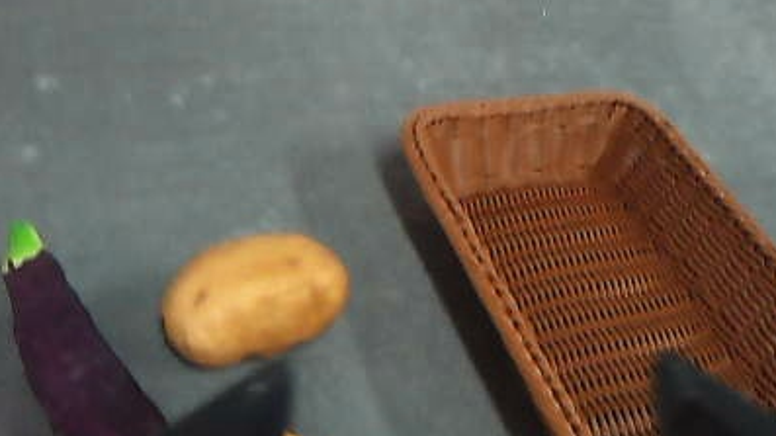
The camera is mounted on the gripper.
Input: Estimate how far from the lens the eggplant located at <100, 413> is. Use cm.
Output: Approximately 38.3 centimeters.
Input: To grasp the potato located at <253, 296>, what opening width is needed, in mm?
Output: Roughly 60 millimeters.
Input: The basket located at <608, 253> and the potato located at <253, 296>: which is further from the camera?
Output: The basket is further away.
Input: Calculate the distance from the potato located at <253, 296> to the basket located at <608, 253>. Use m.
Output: It's about 0.244 meters.
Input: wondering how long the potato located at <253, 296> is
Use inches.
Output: It comes to about 3.6 inches.
